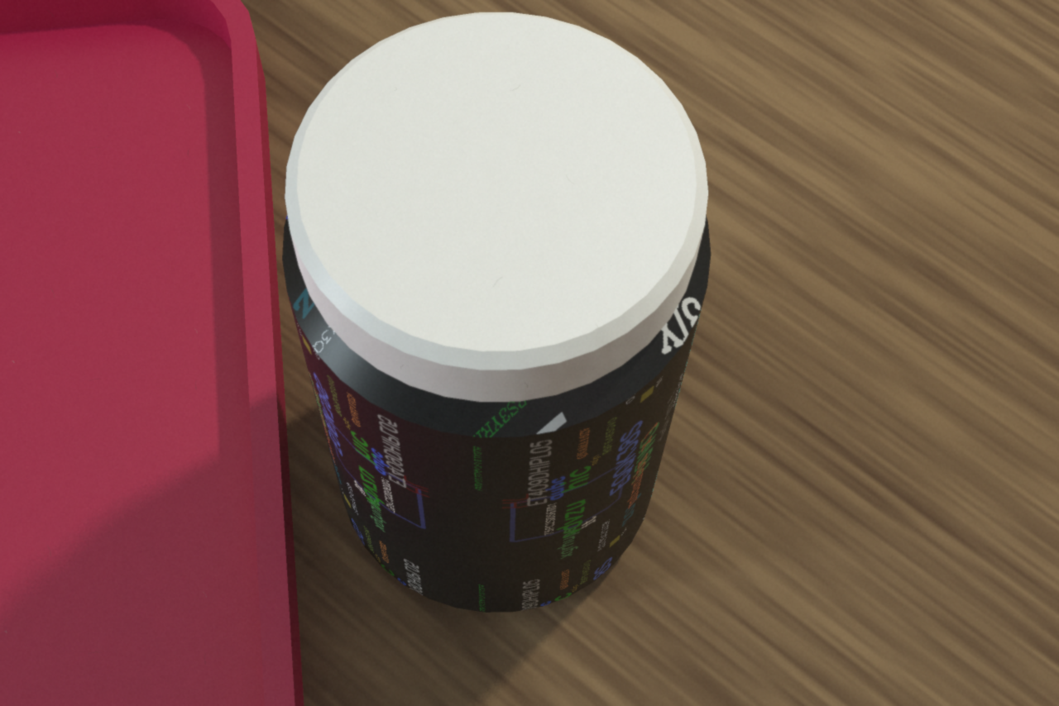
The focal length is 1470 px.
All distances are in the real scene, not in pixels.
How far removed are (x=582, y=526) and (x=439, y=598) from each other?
0.05 meters

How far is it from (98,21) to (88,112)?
0.03 meters

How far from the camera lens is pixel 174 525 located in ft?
1.04

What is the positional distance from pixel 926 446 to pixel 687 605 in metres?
0.07

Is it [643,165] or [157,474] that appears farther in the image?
[157,474]

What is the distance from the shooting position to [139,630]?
30.8 centimetres

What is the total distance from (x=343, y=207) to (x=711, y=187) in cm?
16.3

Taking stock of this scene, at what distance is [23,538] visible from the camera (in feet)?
1.04

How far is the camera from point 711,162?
14.40 inches

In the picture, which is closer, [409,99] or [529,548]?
[409,99]

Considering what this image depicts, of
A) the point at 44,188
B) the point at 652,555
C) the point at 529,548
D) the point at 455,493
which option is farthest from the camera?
the point at 44,188

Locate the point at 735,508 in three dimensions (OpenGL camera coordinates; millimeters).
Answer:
(45, -34, -326)

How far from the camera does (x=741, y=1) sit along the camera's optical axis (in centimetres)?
38.8

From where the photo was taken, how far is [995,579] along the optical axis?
0.32m

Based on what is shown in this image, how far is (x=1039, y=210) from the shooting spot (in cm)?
36.2

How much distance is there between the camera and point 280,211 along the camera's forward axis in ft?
1.17

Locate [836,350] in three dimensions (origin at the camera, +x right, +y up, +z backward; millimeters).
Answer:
(72, 0, -343)

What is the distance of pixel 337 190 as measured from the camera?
219 mm

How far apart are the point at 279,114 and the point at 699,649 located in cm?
16.8

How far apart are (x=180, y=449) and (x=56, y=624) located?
0.149 ft

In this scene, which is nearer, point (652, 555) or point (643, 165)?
point (643, 165)

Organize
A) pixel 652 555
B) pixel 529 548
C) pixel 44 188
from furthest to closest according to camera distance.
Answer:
pixel 44 188
pixel 652 555
pixel 529 548

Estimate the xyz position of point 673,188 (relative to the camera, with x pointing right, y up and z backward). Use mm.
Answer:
(22, 25, -220)
